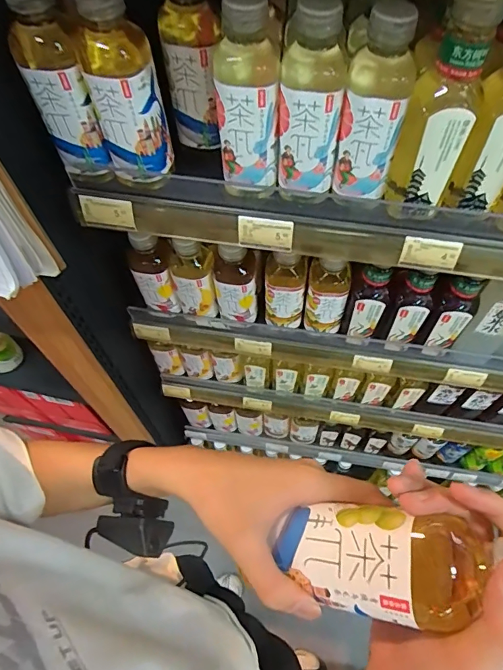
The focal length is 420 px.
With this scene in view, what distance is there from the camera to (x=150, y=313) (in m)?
0.743

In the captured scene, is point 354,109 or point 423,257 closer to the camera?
point 354,109

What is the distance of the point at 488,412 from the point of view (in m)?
0.830

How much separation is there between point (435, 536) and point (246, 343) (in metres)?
0.541

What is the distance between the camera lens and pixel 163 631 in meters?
0.368

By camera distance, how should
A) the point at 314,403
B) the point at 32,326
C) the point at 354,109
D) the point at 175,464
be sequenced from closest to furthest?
the point at 175,464
the point at 354,109
the point at 32,326
the point at 314,403

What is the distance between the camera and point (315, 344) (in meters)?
0.718

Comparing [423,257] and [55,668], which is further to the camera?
[423,257]

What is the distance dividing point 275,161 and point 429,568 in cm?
42.0

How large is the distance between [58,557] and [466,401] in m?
0.744

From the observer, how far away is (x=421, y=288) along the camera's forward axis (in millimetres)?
579

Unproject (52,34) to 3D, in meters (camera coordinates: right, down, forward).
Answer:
(-0.181, -0.277, 0.421)

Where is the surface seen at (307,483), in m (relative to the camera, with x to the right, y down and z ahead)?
(0.039, 0.103, 0.282)

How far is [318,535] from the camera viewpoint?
257 millimetres

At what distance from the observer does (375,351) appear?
2.292ft

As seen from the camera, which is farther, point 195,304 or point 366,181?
point 195,304

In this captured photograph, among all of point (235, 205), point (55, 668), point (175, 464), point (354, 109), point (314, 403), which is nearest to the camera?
point (55, 668)

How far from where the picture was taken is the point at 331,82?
42.6 cm

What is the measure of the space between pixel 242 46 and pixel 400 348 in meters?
0.475

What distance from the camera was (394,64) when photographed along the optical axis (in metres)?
0.413

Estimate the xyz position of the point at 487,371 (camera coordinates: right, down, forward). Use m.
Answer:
(0.400, 0.062, 0.679)

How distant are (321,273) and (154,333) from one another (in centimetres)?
33.1
